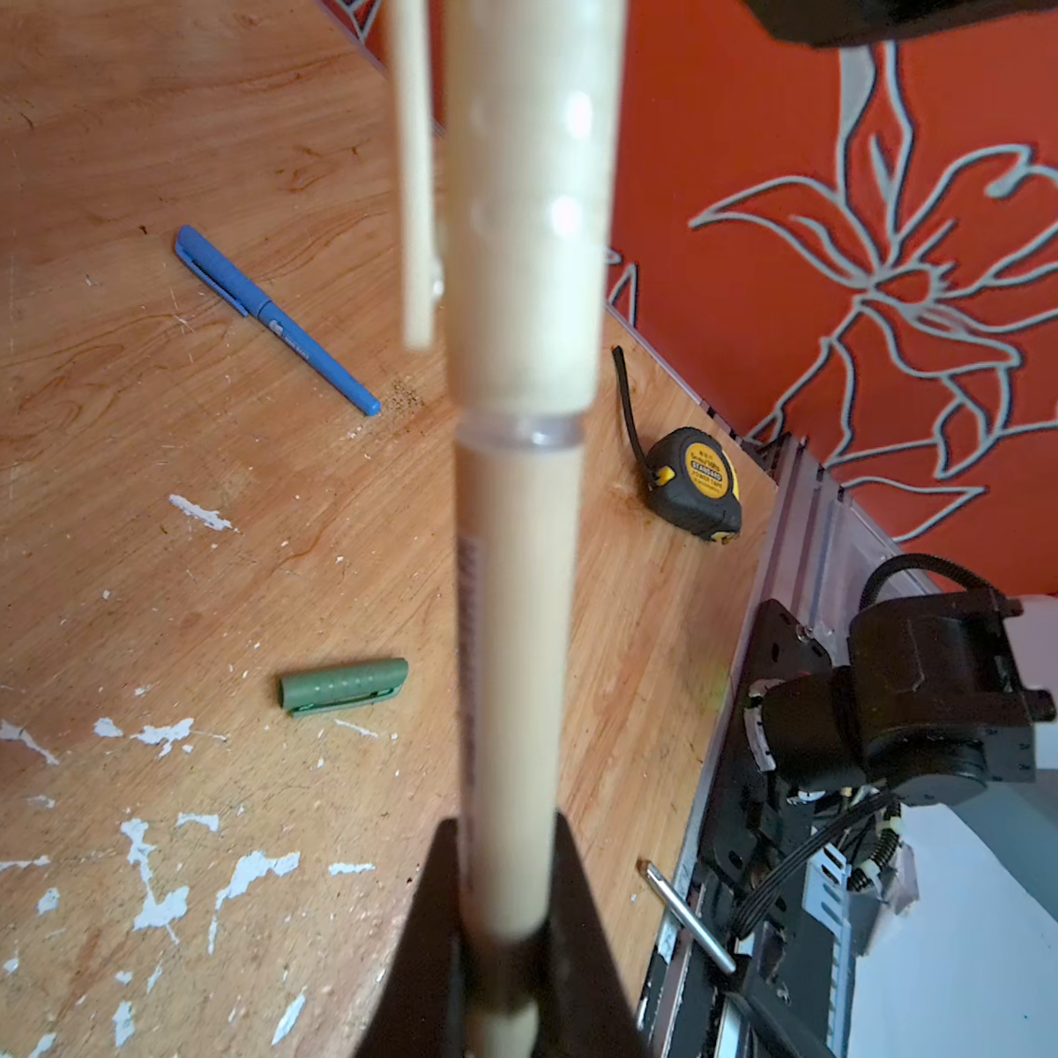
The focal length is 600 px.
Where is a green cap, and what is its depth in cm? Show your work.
Position in the image: (344, 686)
Edges: (278, 698), (407, 674)
Apparent size = sqrt((407 - 278)^2 + (698 - 674)^2) = 131 px
Real size ≈ 5.7 cm
Depth = focal length * real size / apparent size = 600 * 5.7 / 131 = 26.1 cm
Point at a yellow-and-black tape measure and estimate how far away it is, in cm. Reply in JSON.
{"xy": [696, 481], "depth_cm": 41.7}
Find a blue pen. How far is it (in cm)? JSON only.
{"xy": [271, 316], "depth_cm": 32.8}
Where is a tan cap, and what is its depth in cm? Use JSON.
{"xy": [531, 210], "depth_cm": 4.3}
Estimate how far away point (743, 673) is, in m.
0.411
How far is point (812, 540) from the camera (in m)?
0.531
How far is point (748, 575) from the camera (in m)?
0.458
